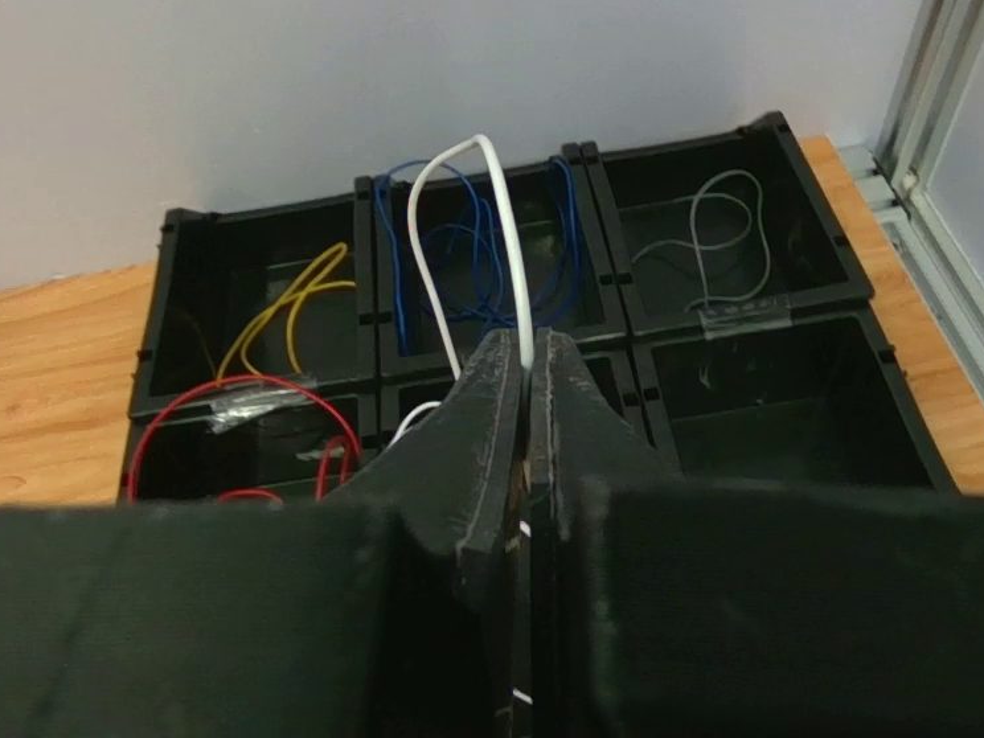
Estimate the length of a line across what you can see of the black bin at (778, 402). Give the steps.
Physical size ≈ 12.1 cm
Edge pixels: (642, 388), (914, 401)
Size in the image = √((914 - 642)² + (401 - 388)²) = 272 px
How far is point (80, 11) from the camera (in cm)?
42.8
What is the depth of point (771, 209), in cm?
50.7
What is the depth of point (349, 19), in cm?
46.0
